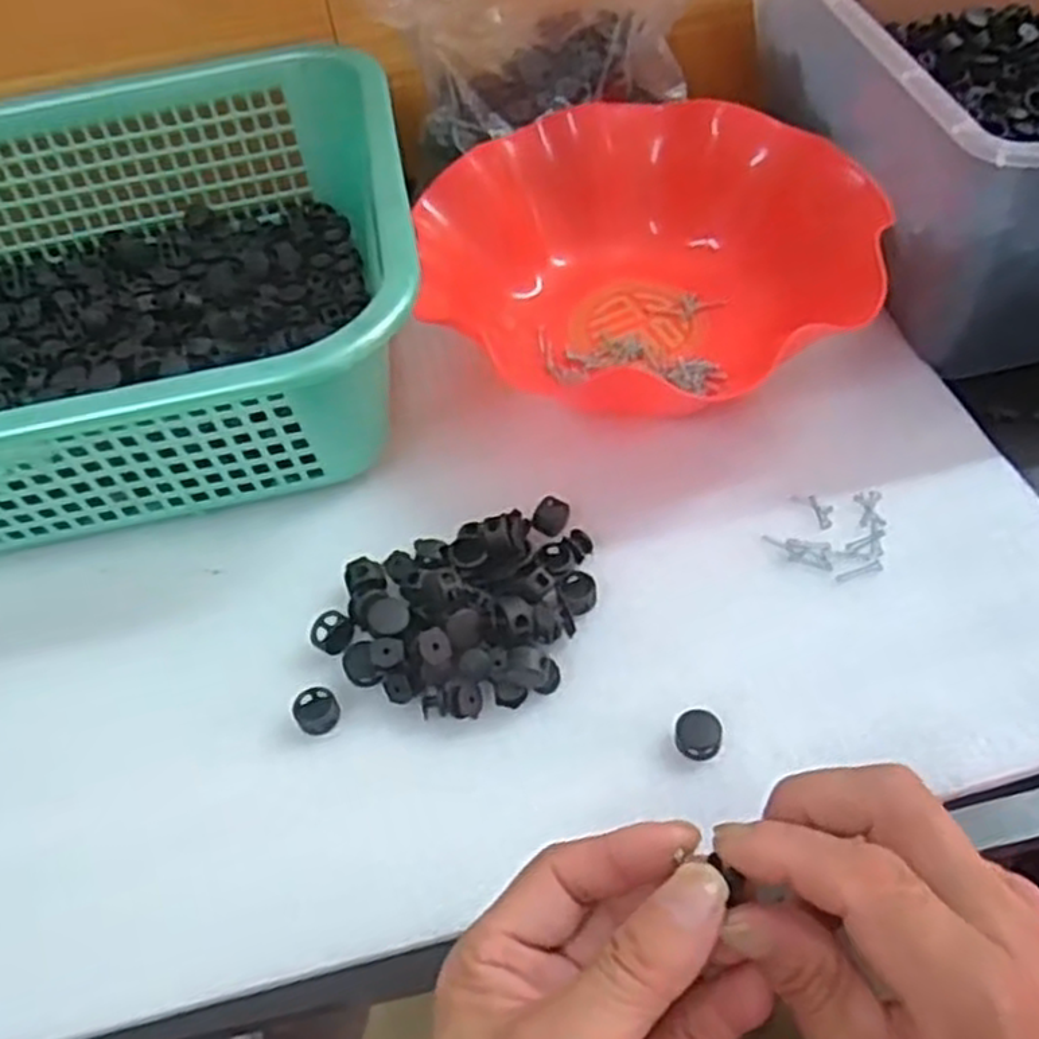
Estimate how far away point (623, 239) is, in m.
0.456
